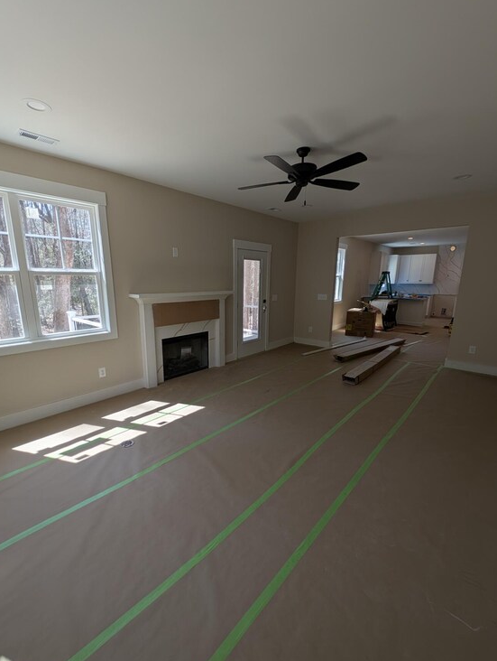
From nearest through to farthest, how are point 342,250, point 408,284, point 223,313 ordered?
1. point 223,313
2. point 342,250
3. point 408,284

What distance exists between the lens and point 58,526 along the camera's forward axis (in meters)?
1.80

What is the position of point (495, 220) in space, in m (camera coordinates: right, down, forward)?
(3.70, -1.63, 4.78)

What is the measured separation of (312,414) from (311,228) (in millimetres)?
4571

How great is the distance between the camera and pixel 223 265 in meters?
5.18

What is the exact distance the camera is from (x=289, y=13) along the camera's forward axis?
150 centimetres

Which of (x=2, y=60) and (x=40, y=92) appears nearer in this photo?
(x=2, y=60)

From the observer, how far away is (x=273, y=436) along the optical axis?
2979mm

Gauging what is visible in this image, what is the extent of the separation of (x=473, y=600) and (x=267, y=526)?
1.09m

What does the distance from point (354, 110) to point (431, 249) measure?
10012 mm

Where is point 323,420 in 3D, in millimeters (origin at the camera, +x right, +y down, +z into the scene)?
(826, 1014, 3346)

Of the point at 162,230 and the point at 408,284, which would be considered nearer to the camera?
the point at 162,230

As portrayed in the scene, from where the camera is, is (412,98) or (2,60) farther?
(412,98)

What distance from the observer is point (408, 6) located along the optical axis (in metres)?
1.48

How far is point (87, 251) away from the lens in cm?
352

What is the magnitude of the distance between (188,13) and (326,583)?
2921 millimetres

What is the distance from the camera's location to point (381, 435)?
3.06 metres

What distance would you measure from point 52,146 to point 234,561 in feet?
12.4

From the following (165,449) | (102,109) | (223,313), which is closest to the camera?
(102,109)

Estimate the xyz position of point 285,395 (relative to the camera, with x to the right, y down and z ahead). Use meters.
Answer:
(0.48, 0.89, 4.02)

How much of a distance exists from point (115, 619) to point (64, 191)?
3671 mm

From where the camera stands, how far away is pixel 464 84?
205 cm

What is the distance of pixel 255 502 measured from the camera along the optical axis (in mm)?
2078
